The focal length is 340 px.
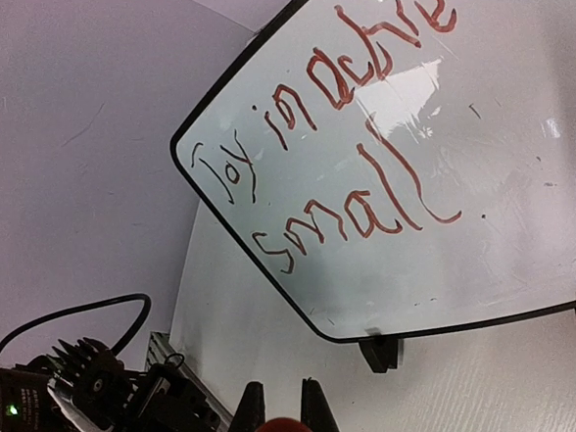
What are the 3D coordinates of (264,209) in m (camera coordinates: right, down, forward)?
(-0.015, -0.004, 0.221)

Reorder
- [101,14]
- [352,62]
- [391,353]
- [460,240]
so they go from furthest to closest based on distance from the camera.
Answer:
[101,14] > [391,353] > [460,240] > [352,62]

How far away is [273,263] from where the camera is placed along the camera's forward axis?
25.0 centimetres

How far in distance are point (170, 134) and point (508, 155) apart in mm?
664

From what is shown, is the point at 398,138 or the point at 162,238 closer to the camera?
the point at 398,138

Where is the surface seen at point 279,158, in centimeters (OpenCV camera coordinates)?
(-0.5, -3.3, 19.0)

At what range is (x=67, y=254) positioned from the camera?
1.812 ft

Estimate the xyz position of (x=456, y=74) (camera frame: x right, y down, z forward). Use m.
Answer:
(0.068, -0.057, 0.117)

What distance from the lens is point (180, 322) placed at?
61.6 cm

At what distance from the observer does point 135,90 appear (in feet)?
2.040

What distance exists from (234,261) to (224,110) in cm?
33.6

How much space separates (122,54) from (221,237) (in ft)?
1.474

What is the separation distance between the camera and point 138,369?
0.636 metres

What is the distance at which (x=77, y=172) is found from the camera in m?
0.563

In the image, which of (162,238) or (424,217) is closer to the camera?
(424,217)

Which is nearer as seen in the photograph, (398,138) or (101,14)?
(398,138)

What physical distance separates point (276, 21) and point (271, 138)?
65mm

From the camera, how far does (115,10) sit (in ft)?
1.895

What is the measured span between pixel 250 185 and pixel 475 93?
0.471 feet

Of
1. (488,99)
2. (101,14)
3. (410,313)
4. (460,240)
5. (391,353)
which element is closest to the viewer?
(488,99)

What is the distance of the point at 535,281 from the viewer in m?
0.145

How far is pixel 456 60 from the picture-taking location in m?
0.113

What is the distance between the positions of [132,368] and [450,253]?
0.701m
